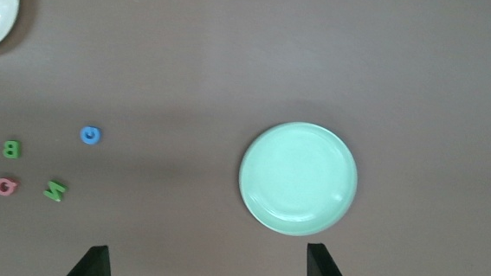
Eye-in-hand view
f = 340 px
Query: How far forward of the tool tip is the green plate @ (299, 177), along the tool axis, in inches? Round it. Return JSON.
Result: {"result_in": 17}
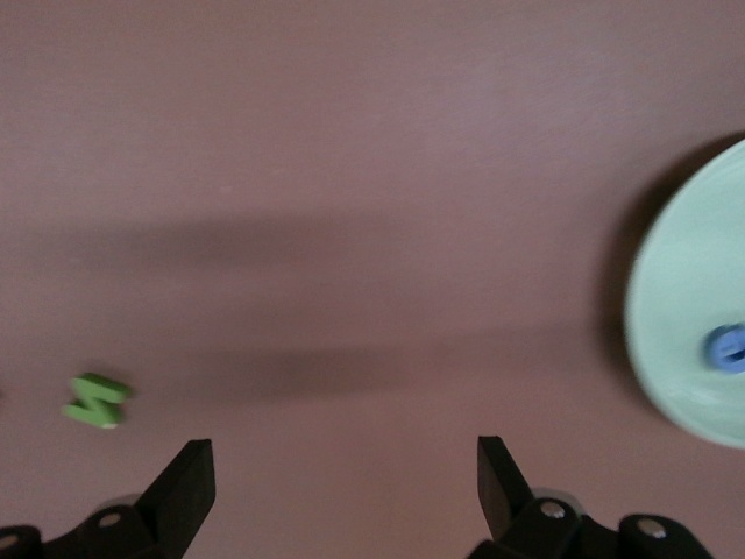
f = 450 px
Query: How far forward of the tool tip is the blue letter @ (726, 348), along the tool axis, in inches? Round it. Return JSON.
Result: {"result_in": 5}
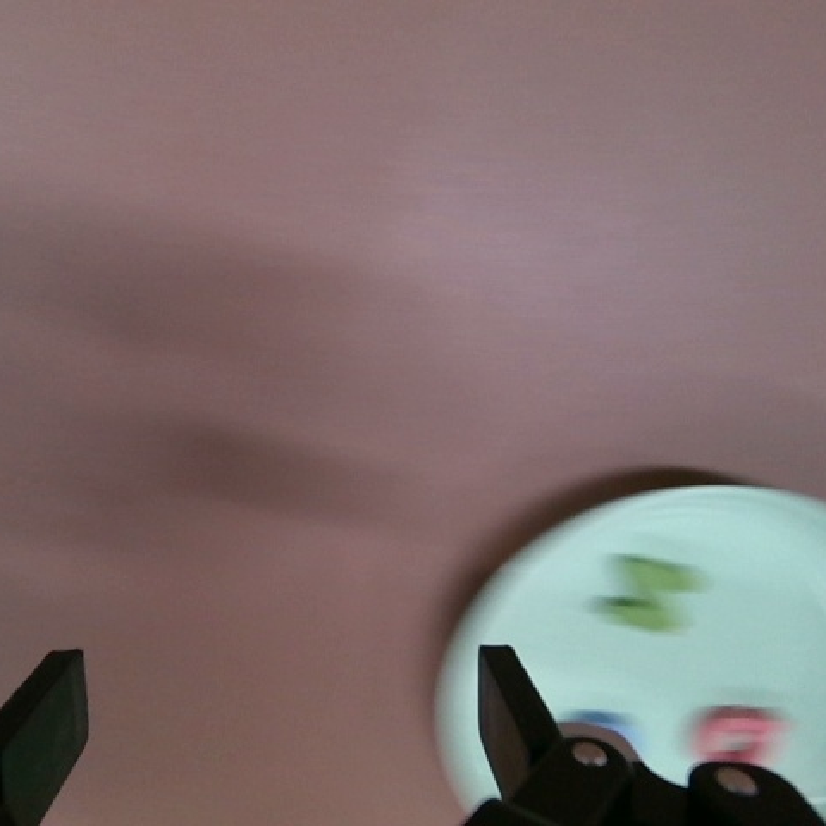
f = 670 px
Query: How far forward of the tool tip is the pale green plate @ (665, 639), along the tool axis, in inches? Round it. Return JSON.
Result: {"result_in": 5}
